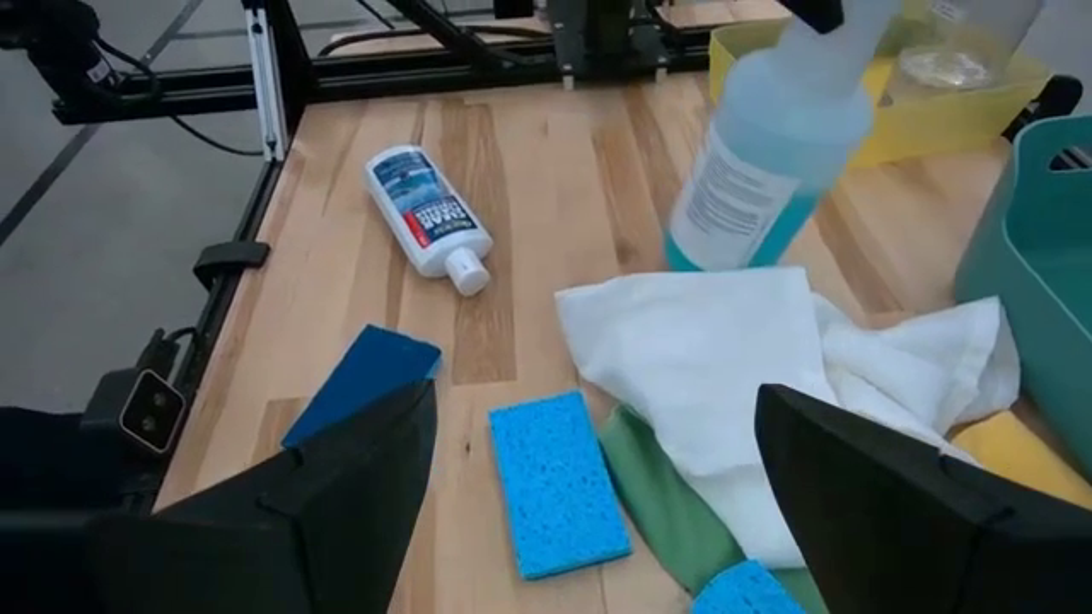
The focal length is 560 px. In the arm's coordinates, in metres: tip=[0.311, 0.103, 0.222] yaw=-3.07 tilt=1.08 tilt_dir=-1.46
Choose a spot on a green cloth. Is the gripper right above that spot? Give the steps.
Green cloth: at (664, 495)
Spot straight below the gripper: below the image
Offset right in the image ~ 0.045 m
Offset up in the image ~ 0.078 m
Image right, in the arm's axes = (cos(yaw), sin(yaw)) = (cos(-3.07), sin(-3.07)) = (-0.997, -0.072)
Image up, in the arm's axes = (-sin(yaw), cos(yaw)) = (0.072, -0.997)
Move = offset right * image right + offset up * image up = 0.045 * (-0.997, -0.072) + 0.078 * (0.072, -0.997) = (-0.039, -0.081) m
Target = tip + move = (0.311, 0.103) + (-0.039, -0.081) = (0.272, 0.022) m
Length of the move = sqrt((-0.039)**2 + (-0.081)**2) = 0.090 m
Lined up (within 0.02 m)? 0.090 >= 0.02, so no
